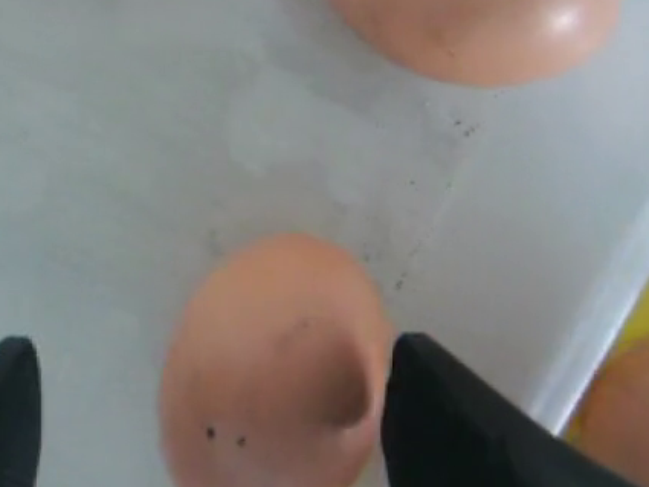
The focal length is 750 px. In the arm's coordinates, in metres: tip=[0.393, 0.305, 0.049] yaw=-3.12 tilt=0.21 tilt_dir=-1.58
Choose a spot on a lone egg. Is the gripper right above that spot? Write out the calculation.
Lone egg: pixel (266, 380)
Where the gripper would land: (221, 387)
Gap right in the image ~ 0.007 m
Gap up in the image ~ 0.003 m
Image right, in the arm's axes = (cos(yaw), sin(yaw)) = (cos(-3.12), sin(-3.12)) = (-1.000, -0.022)
Image up, in the arm's axes = (-sin(yaw), cos(yaw)) = (0.022, -1.000)
Move = gap right * image right + gap up * image up = 0.007 * (-1.000, -0.022) + 0.003 * (0.022, -1.000) = (-0.007, -0.003) m
Target = tip + move = (0.393, 0.305) + (-0.007, -0.003) = (0.386, 0.302) m
Length of the move = sqrt((-0.007)**2 + (-0.003)**2) = 0.008 m
Lined up (within 0.02 m)? 0.008 < 0.02, so yes
